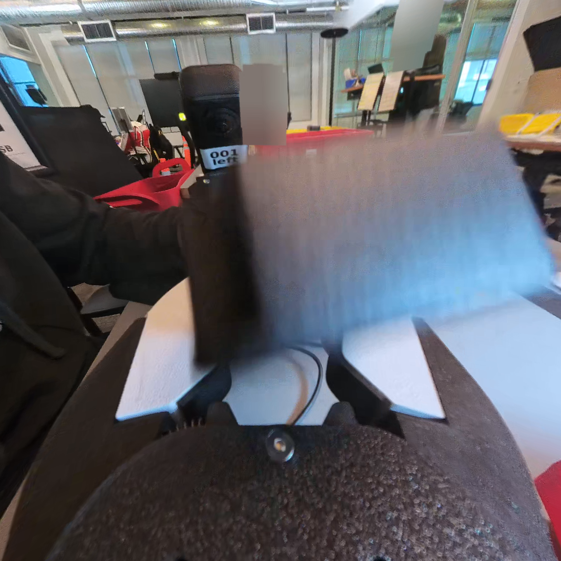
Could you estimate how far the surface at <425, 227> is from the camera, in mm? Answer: Around 62 millimetres.
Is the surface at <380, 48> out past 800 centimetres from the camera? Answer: No.
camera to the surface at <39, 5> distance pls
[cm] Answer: Around 370.4 centimetres.
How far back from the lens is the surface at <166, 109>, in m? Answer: Around 4.695 metres.
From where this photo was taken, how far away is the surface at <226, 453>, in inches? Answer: Around 1.9 inches.
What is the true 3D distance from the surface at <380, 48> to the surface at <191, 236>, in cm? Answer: Around 707.4 centimetres.
